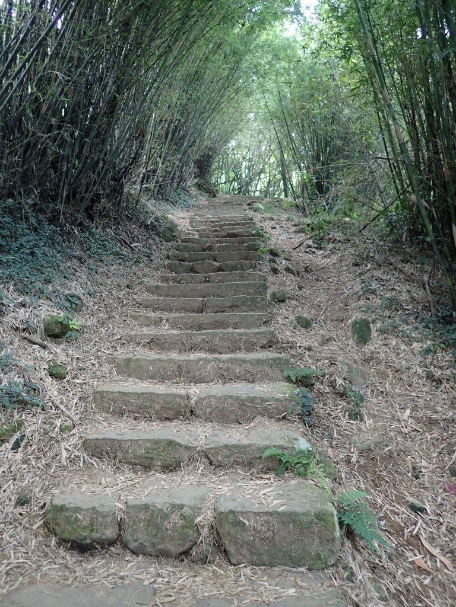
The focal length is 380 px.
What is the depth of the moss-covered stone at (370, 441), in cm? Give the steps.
Opposite edges: (353, 446), (383, 436)
Actual size ≈ 16.4 cm
Size in the image = sqrt((383 - 353)^2 + (446 - 436)^2) = 32 px
Distance from the camera = focal length * actual size / size in the image = 380 * 16.4 / 32 = 194.7 cm
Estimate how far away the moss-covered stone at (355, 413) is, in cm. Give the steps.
Opposite edges: (345, 413), (362, 413)
Actual size ≈ 10.0 cm
Size in the image = 362 - 345 = 17 px
Distance from the camera = focal length * actual size / size in the image = 380 * 10.0 / 17 = 223.5 cm
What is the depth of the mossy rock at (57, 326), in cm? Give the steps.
Opposite edges: (43, 326), (68, 326)
Actual size ≈ 16.2 cm
Size in the image = 68 - 43 = 25 px
Distance from the camera = focal length * actual size / size in the image = 380 * 16.2 / 25 = 246.2 cm
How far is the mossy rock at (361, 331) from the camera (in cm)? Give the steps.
Opposite edges: (361, 317), (361, 345)
Actual size ≈ 20.5 cm
Size in the image = 345 - 317 = 28 px
Distance from the camera = focal length * actual size / size in the image = 380 * 20.5 / 28 = 278.2 cm
